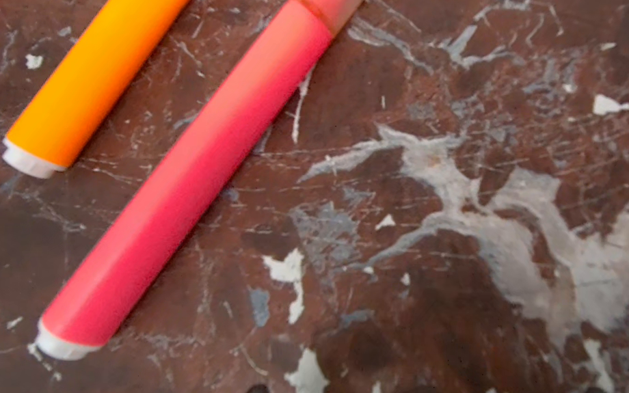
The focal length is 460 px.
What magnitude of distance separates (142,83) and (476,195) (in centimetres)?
10.3

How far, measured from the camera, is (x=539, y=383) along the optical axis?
9.7cm

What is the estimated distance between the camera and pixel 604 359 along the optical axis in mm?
92

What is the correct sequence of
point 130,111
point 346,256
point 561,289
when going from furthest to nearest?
1. point 130,111
2. point 346,256
3. point 561,289

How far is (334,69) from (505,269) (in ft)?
0.221

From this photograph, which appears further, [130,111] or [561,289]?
[130,111]

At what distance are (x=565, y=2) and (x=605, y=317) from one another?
74 millimetres

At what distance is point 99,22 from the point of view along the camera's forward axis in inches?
5.55

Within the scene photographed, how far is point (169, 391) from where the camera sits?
12.9cm

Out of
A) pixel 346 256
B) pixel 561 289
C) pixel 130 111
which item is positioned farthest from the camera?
pixel 130 111

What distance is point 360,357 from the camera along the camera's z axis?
113mm

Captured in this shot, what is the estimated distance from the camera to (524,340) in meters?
0.099

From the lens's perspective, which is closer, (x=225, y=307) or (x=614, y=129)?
(x=614, y=129)

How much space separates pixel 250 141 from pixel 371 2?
5.0 centimetres

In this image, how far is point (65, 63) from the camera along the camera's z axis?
14.2 cm

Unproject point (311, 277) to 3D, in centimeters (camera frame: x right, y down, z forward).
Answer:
(0.1, 1.8, 12.0)

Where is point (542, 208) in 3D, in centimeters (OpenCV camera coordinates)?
(5.4, 0.3, 10.2)

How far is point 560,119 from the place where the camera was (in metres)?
0.103

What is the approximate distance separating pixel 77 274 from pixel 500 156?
0.105 meters

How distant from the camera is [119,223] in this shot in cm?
12.8

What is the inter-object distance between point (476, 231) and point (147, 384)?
0.089 metres

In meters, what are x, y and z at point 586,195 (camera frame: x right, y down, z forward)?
(0.064, 0.000, 0.098)

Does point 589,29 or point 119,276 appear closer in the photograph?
point 589,29
